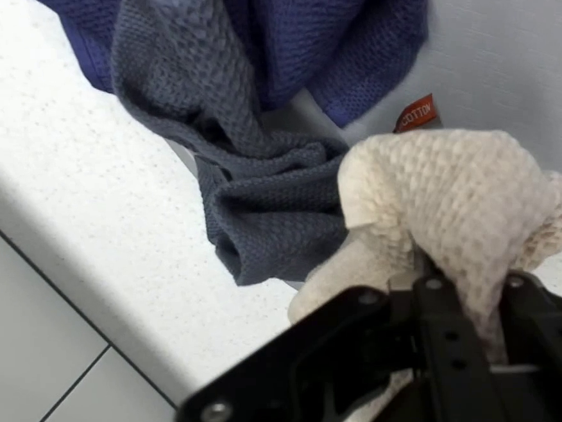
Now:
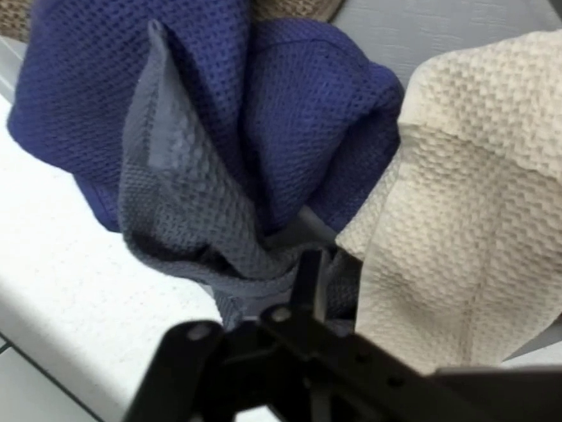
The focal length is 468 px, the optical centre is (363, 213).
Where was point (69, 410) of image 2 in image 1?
[33, 281]
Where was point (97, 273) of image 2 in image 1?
[73, 140]
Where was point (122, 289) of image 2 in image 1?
[99, 160]
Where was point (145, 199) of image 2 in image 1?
[141, 48]
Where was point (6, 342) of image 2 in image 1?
out of view
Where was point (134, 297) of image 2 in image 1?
[111, 170]
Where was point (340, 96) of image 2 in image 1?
out of view
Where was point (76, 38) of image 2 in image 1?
out of view
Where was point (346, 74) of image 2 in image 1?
out of view
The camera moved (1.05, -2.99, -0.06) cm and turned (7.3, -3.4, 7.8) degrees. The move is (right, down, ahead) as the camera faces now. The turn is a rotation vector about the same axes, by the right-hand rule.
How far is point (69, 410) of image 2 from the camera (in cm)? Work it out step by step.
Same point in image 1: (33, 281)
Lens distortion: small
Without the rotation = (33, 281) rotated by (-7.3, 3.4, -7.8) degrees = (79, 382)
Parallax in y = 382 - 410 = -28 px
Pixels from centre = 382 - 213 = 169 px
Depth = (focal length × move down - pixels from centre × move ahead) / parallax = (468 × (-2.99) - 169 × (-0.06)) / (-28) = (-1399.32 - (-10.14)) / (-28) = -1389.18 / (-28) = 49.6 cm
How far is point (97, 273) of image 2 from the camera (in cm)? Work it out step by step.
Same point in image 1: (73, 140)
Lens distortion: small
Without the rotation = (73, 140) rotated by (-7.3, 3.4, -7.8) degrees = (109, 238)
Parallax in y = 238 - 273 = -35 px
Pixels from centre = 238 - 213 = 25 px
Depth = (focal length × move down - pixels from centre × move ahead) / parallax = (468 × (-2.99) - 25 × (-0.06)) / (-35) = (-1399.32 - (-1.5)) / (-35) = -1397.82 / (-35) = 39.9 cm
